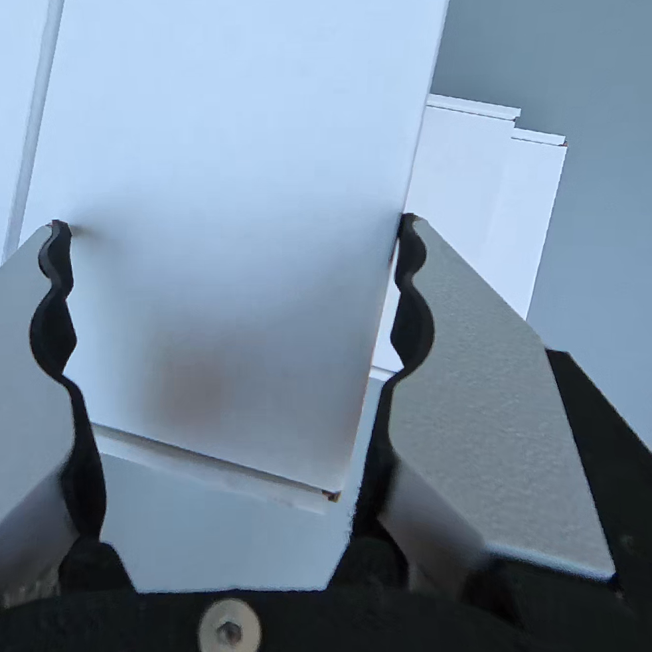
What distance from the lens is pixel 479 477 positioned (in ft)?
0.248

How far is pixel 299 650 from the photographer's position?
53 millimetres

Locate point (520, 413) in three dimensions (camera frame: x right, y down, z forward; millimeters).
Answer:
(27, 11, 85)

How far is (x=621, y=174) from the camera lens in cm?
39.4

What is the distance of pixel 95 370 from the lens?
5.73 inches

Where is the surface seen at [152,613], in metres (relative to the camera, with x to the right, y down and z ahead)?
(-0.017, 0.027, 0.053)

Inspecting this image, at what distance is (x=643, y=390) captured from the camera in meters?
0.414

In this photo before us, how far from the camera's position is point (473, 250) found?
30.4cm

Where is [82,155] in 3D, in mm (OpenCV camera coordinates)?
(-70, -49, 138)

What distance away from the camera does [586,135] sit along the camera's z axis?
390 millimetres

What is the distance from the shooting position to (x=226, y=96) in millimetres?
136

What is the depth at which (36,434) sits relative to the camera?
0.233ft
